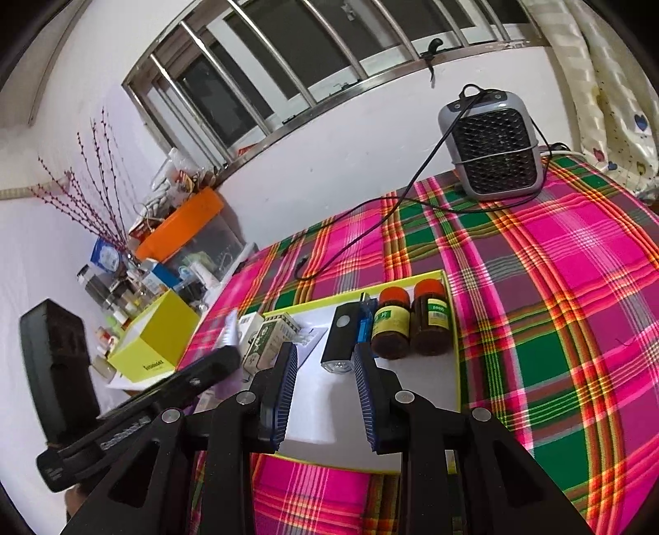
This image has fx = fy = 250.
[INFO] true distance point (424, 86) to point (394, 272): 482 mm.
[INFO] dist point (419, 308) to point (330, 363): 83 mm.
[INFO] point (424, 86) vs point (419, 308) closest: Point (419, 308).
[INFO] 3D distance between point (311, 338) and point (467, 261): 180 mm.
